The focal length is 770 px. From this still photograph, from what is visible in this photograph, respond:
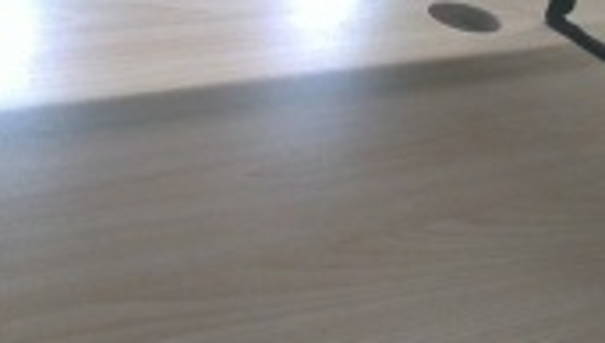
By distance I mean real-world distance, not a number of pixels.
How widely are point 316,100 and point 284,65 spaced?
35 mm

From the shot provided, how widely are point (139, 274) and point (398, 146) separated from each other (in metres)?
0.137

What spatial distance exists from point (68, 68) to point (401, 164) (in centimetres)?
15.2

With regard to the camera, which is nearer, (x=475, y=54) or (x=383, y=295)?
(x=383, y=295)

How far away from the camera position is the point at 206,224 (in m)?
0.263

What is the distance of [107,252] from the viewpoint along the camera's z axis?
0.243 m

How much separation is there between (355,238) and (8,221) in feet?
0.387

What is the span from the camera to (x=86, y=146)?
0.959ft

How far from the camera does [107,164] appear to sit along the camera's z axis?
28.5cm

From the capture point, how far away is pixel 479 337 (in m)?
0.237

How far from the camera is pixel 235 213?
27.1 centimetres

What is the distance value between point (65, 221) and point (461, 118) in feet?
0.627

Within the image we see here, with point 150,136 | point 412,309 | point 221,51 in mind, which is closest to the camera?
point 412,309

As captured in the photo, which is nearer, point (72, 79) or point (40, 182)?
point (40, 182)

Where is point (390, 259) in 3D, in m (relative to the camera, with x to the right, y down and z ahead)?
(0.030, 0.030, 0.263)

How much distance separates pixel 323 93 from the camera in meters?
0.361

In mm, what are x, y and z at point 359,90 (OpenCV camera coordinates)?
(26, -37, 369)

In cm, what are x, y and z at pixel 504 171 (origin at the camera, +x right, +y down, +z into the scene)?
(8.3, 0.1, 32.7)

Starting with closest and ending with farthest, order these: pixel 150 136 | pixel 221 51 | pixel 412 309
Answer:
pixel 412 309, pixel 150 136, pixel 221 51

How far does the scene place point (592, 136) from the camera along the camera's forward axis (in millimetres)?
366

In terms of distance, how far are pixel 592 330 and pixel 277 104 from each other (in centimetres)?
16.3

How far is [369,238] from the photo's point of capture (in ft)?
0.892
